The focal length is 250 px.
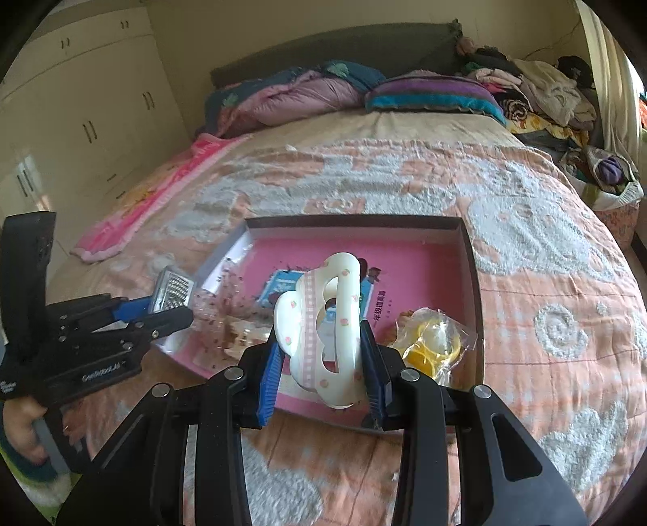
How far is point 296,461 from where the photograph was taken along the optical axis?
5.86 inches

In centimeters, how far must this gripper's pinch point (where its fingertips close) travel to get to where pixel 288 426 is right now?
10.7

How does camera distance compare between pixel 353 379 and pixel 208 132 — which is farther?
pixel 208 132

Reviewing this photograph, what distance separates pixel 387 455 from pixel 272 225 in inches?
12.22

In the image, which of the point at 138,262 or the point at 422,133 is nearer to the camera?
the point at 138,262

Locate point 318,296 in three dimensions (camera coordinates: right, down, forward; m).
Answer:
(-0.002, 0.015, 0.120)

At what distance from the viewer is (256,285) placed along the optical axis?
0.294 meters

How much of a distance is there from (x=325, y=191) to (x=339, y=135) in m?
0.420

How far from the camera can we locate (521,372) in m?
0.145

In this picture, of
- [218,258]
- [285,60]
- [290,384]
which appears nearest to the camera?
[290,384]

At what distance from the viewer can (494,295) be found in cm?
20.7

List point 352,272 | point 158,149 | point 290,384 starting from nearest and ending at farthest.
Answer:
point 352,272 → point 290,384 → point 158,149

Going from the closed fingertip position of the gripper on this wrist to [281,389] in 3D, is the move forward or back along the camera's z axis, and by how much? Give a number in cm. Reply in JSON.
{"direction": "forward", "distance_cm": 6.1}

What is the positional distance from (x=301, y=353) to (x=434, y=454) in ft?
0.240

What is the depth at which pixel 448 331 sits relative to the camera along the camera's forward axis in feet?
0.485

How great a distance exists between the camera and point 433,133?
61.3 centimetres

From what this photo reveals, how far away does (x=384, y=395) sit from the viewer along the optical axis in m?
0.067

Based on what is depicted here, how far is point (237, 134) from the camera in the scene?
1183 mm

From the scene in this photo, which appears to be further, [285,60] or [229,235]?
[285,60]

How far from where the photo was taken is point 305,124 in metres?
1.008

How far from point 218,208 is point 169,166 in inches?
42.32

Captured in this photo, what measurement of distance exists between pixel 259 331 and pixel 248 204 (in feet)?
1.046

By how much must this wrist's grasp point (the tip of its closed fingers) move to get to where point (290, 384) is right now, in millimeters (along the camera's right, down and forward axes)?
(-27, 64, 63)

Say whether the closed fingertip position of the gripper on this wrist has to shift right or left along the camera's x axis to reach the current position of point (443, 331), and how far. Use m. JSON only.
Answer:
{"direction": "right", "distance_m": 0.081}

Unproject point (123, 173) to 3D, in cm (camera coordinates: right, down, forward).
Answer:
(-191.1, -88.6, 169.9)

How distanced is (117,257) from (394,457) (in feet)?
2.322

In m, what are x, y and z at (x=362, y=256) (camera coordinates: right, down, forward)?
(0.047, -0.011, 0.288)
